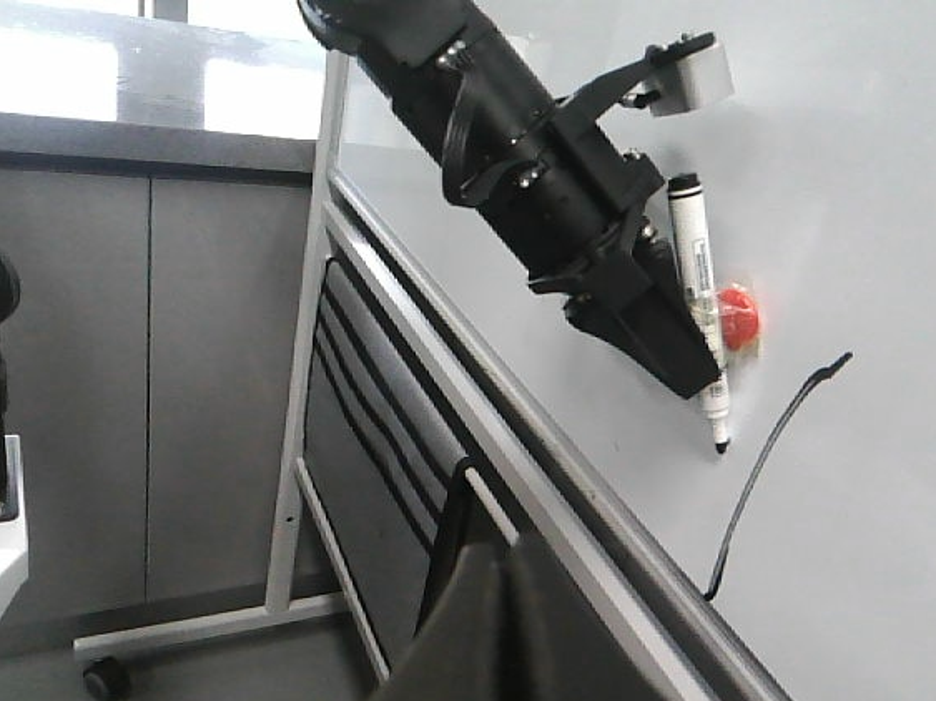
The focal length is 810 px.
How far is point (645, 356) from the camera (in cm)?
36.7
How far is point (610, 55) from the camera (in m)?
0.472
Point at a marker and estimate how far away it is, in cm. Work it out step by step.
Location: (685, 190)
Edges: (682, 174), (722, 452)
Apparent span = sqrt((722 - 682)^2 + (452 - 174)^2) = 281 px
Real span: about 13.5 cm
Depth = focal length * real span / apparent span = 810 * 13.5 / 281 = 38.9 cm
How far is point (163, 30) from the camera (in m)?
1.263
